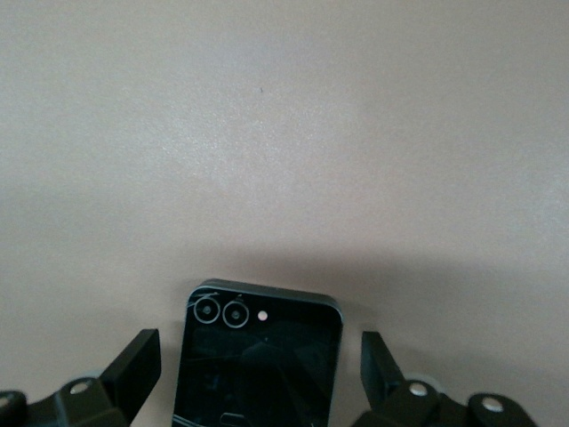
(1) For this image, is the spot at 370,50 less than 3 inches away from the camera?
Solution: no
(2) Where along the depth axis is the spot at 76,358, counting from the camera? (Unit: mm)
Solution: Relative to the camera, the spot at 76,358 sits at a depth of 172 millimeters.
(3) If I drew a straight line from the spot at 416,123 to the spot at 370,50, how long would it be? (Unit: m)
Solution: As the crow flies, the spot at 416,123 to the spot at 370,50 is 0.041 meters.
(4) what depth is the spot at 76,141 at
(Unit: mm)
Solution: The camera sees the spot at 76,141 at a depth of 170 millimeters.
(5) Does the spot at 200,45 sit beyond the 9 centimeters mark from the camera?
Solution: yes
